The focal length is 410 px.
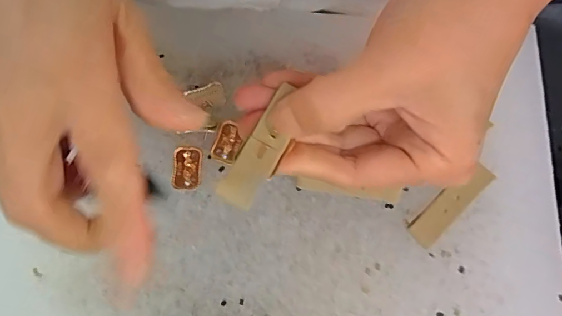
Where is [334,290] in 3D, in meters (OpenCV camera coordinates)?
(0.029, 0.075, 0.244)

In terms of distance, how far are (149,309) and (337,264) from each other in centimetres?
11.2

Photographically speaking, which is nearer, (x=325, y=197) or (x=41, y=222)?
(x=41, y=222)

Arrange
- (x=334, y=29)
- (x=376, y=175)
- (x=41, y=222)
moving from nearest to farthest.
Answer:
(x=41, y=222) < (x=376, y=175) < (x=334, y=29)

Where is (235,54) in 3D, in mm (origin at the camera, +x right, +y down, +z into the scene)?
(-32, -71, 278)

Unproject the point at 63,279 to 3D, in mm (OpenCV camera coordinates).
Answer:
(-131, 73, 232)

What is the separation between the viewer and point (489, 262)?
25.5cm

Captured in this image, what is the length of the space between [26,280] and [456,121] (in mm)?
243

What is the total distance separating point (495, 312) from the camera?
0.813ft

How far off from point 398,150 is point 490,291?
12.9 centimetres

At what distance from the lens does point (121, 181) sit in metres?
0.13

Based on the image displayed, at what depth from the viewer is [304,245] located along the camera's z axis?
24.9 cm

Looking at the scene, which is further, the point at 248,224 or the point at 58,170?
the point at 248,224

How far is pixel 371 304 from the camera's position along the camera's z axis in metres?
0.24

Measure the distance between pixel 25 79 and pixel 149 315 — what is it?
160 mm

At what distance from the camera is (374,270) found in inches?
9.73

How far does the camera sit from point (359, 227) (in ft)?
0.83

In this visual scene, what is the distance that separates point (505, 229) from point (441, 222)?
0.122 feet

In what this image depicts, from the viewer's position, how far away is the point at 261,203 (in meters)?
0.26

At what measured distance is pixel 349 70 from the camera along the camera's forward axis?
153mm

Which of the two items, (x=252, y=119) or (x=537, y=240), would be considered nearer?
(x=252, y=119)

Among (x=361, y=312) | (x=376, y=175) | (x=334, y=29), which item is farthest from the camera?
(x=334, y=29)

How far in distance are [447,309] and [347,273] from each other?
0.182 feet
